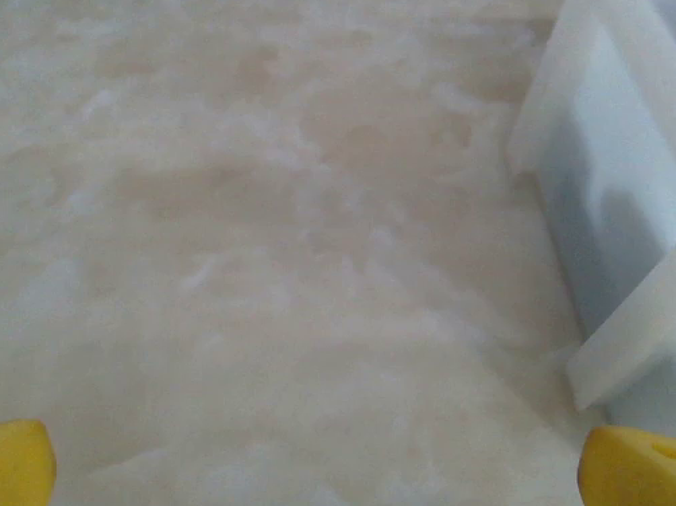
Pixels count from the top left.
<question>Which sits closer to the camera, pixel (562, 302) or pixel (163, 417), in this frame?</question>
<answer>pixel (163, 417)</answer>
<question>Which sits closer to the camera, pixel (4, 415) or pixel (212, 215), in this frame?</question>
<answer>pixel (4, 415)</answer>
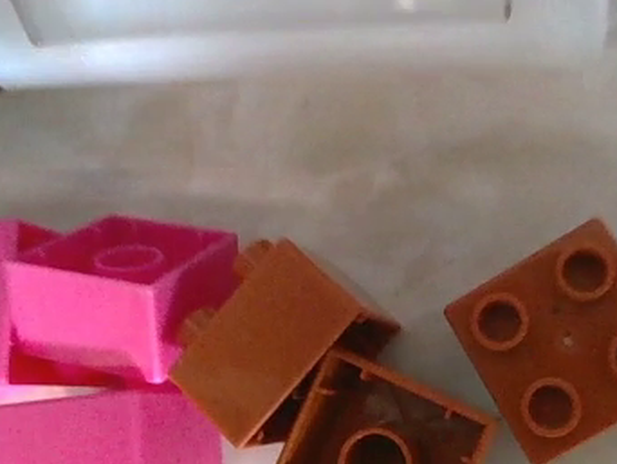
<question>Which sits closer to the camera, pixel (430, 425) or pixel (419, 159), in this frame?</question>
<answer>pixel (430, 425)</answer>
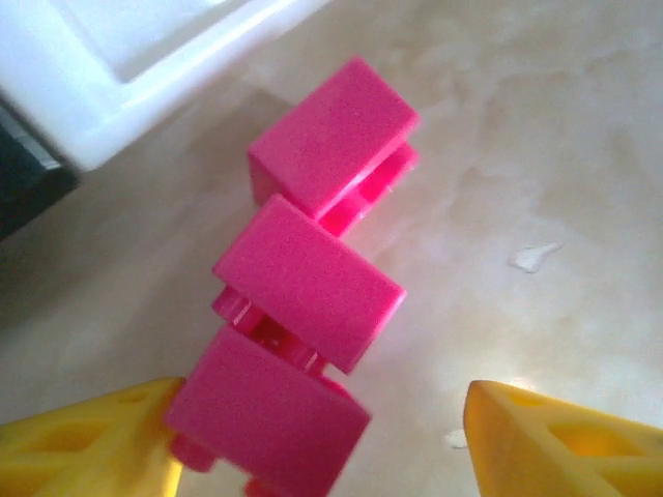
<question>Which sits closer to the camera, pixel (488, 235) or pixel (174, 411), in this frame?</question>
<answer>pixel (174, 411)</answer>
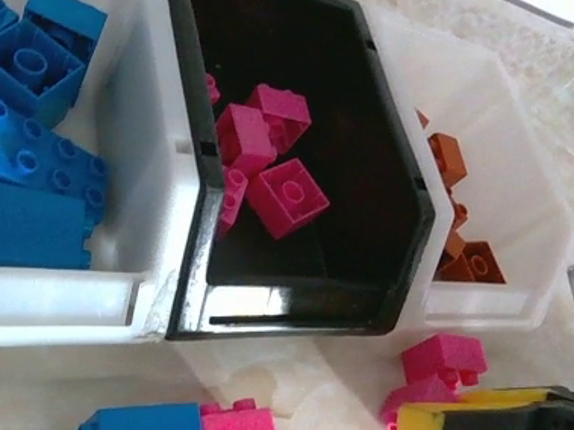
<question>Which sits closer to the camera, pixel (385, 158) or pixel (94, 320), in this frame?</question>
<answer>pixel (94, 320)</answer>
